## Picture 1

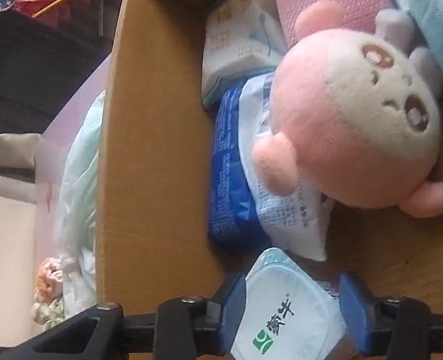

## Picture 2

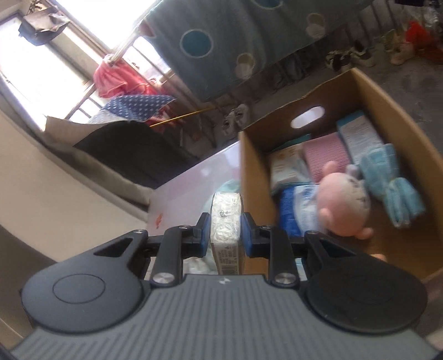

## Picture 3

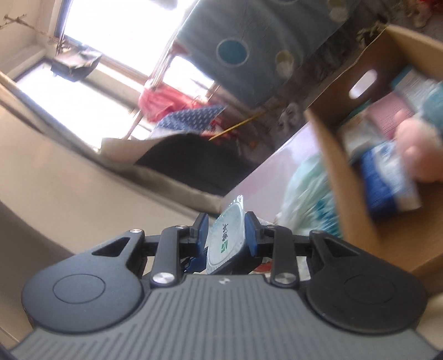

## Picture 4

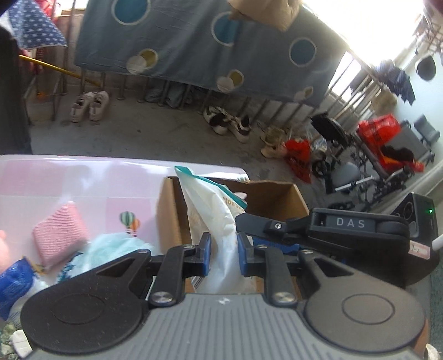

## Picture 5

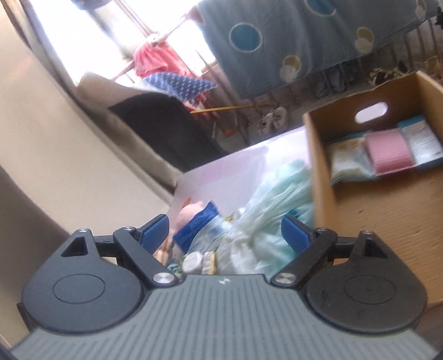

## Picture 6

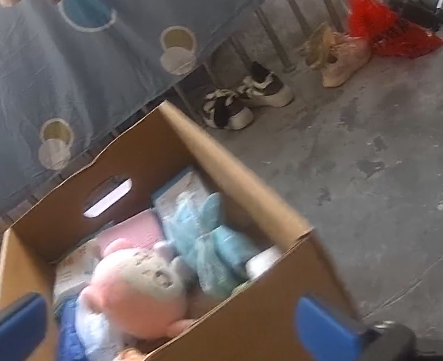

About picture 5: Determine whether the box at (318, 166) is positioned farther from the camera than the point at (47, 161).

no

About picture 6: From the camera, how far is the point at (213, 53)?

168.8 cm

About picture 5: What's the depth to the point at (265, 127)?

144.5 cm

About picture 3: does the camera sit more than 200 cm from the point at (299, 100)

no

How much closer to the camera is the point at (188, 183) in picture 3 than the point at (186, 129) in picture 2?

87.8 cm

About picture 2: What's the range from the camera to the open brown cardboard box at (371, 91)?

29.9 cm

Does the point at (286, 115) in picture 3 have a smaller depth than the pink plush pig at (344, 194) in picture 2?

no

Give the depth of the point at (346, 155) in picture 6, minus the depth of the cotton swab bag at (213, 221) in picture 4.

109.7 cm

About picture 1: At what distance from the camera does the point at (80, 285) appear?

31.2 cm

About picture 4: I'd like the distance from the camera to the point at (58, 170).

31.6 cm

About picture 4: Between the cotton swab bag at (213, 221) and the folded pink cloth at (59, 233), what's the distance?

29.1 cm

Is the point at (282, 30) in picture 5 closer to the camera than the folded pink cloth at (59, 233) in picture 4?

no

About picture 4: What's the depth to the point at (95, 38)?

75.3 cm

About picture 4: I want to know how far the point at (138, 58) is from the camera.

96.4 cm

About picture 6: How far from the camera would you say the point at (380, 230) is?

98.5 cm

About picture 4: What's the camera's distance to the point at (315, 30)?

97.3 cm

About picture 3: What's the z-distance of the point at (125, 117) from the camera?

182.2 cm

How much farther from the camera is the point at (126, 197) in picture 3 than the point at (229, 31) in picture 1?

34.0 cm

